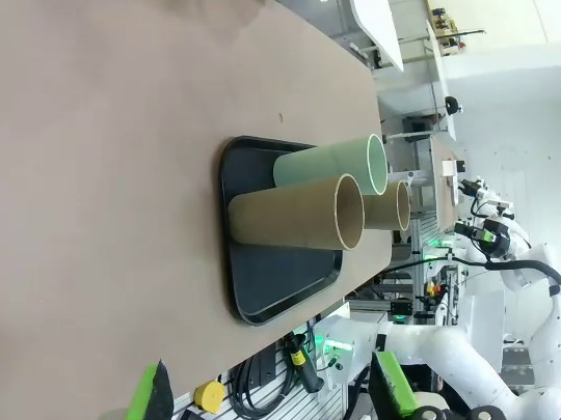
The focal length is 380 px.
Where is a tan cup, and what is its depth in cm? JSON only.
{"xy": [317, 214], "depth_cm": 39.2}
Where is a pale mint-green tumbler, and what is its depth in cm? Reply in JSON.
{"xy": [358, 157], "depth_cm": 47.8}
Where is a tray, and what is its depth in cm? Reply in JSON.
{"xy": [269, 278], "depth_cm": 56.0}
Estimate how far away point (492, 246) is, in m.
0.826
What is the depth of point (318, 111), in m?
0.719
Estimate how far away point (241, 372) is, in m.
0.701
